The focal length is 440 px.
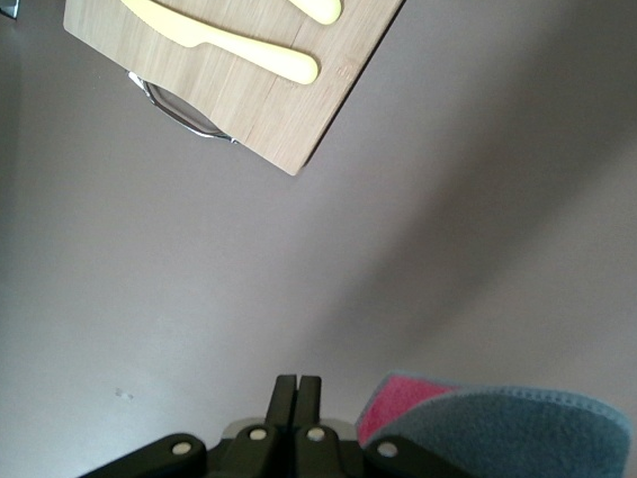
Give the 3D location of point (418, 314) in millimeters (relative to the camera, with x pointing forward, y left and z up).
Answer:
(448, -103, -78)

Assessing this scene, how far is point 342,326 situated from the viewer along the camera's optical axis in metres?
0.482

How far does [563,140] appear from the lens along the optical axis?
0.333 m

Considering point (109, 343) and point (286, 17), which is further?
point (109, 343)

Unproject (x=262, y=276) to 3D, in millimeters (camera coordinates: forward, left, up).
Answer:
(475, 60, -40)

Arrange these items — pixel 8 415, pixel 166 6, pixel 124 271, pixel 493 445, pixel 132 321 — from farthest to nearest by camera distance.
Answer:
pixel 8 415
pixel 132 321
pixel 124 271
pixel 166 6
pixel 493 445

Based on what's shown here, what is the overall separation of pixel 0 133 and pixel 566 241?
1.892 ft

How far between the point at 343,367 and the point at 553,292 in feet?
0.795

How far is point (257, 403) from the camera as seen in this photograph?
587 millimetres

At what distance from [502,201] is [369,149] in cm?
12.3

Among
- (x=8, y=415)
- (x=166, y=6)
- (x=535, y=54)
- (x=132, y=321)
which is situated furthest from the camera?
(x=8, y=415)

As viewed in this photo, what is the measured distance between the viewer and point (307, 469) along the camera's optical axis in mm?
100

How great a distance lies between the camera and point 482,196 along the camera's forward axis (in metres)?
0.371

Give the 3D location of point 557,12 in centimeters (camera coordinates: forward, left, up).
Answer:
(29.4, -16.5, 15.6)

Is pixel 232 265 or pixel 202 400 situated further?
pixel 202 400

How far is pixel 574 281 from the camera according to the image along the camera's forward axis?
15.28 inches

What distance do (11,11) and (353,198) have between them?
35.0 centimetres

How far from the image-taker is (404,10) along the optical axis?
12.54 inches

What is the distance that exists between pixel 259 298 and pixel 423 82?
0.937ft

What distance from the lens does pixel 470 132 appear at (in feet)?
1.143

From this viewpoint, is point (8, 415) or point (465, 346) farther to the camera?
point (8, 415)

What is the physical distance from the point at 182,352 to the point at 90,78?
343 mm

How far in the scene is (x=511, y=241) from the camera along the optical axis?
38.5 centimetres
